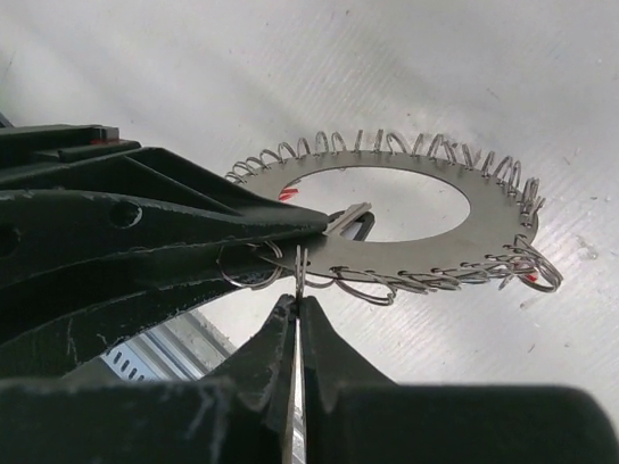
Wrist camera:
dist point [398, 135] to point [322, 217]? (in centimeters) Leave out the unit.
14.4
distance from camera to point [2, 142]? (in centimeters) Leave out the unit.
12.7
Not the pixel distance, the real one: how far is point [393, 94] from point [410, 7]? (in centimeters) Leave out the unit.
5.2
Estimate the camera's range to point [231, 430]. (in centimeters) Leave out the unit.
3.3
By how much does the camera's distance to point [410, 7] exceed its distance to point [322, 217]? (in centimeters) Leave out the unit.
10.5
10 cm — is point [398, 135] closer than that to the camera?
no
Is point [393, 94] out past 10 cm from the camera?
yes
